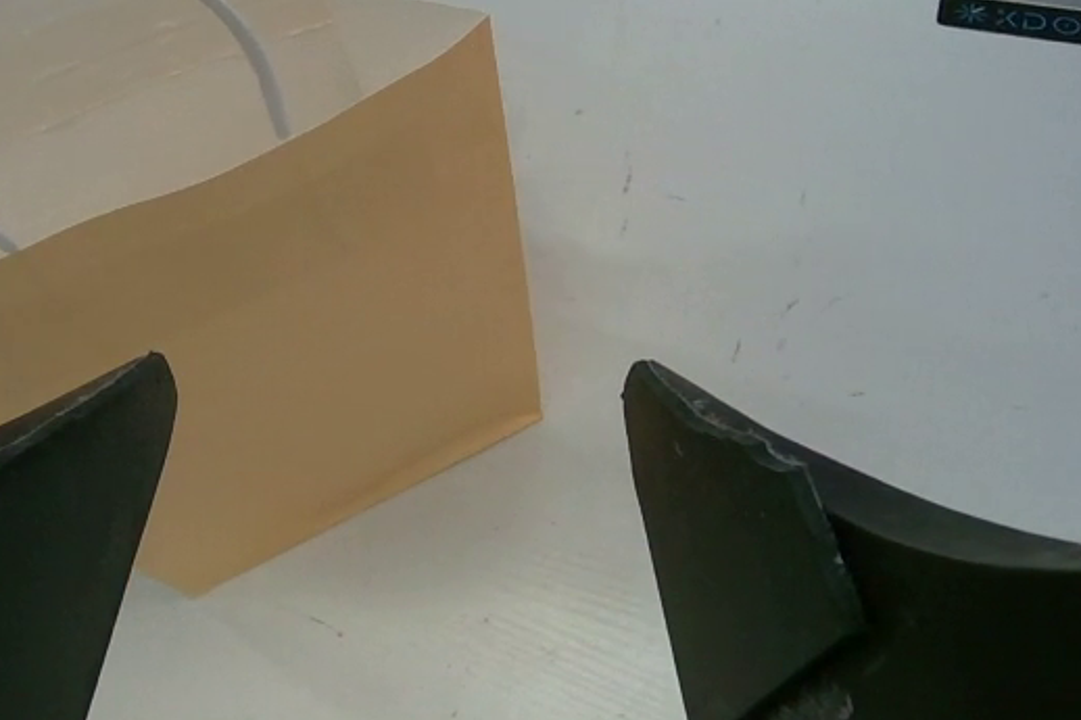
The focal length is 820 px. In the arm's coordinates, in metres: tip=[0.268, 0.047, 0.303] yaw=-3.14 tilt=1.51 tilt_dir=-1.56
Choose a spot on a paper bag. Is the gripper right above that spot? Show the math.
Paper bag: at (322, 280)
Spot straight below the gripper: (508, 676)
Error right in the image: about -0.039 m
Error up in the image: about 0.076 m
Image right, in the arm's axes = (cos(yaw), sin(yaw)) = (cos(-3.14), sin(-3.14)) = (-1.000, -0.002)
Image up, in the arm's axes = (-sin(yaw), cos(yaw)) = (0.002, -1.000)
Move = error right * image right + error up * image up = -0.039 * (-1.000, -0.002) + 0.076 * (0.002, -1.000) = (0.039, -0.076) m
Target = tip + move = (0.268, 0.047) + (0.039, -0.076) = (0.307, -0.029) m
Distance to move = sqrt(0.039^2 + (-0.076)^2) = 0.085 m
Lined up (within 0.02 m)? 0.085 >= 0.02, so no
